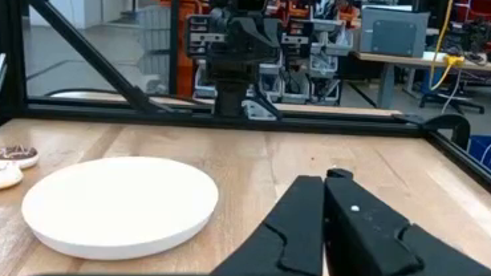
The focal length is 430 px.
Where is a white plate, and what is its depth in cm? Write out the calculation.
Location: (116, 208)
Endpoints: (23, 208), (214, 208)
Span in the image = 214 - 23 = 191 px
Real span ≈ 18.0 cm
Distance = focal length · real span / span in the image = 430 · 18.0 / 191 = 40.5 cm
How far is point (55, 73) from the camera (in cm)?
339.9
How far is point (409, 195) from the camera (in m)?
0.549
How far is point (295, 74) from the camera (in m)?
2.334
